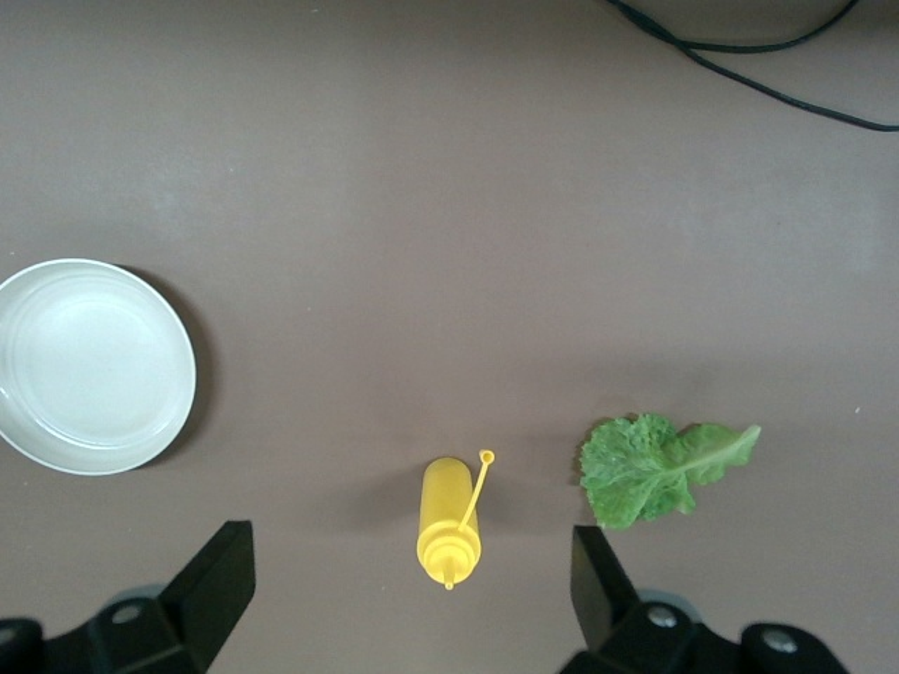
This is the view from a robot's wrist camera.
1. Is 200 mm more than the distance from the fingertips to the yellow squeeze bottle at (447, 523)?
(1) Yes (2) No
2
2. Is 200 mm more than the distance from the fingertips to the green lettuce leaf at (641, 466)?
(1) No (2) Yes
1
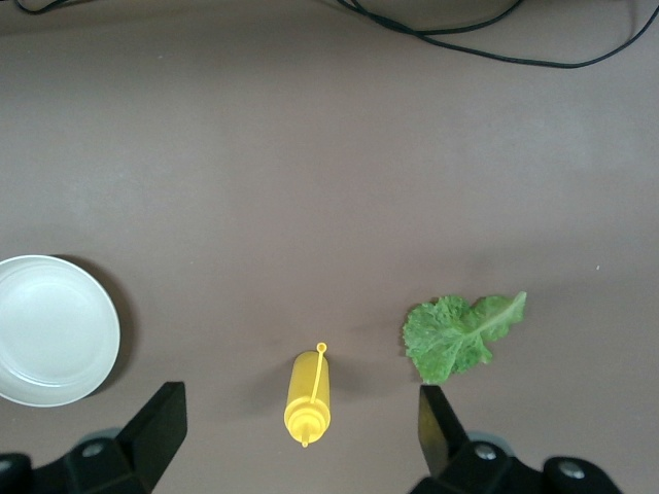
3. Is 600 mm more than the distance from the fingertips to the leaf at (447, 331)?
(1) Yes (2) No
1
4. Is 380 mm more than the distance from the fingertips to the yellow squeeze bottle at (307, 407)?
(1) Yes (2) No
1
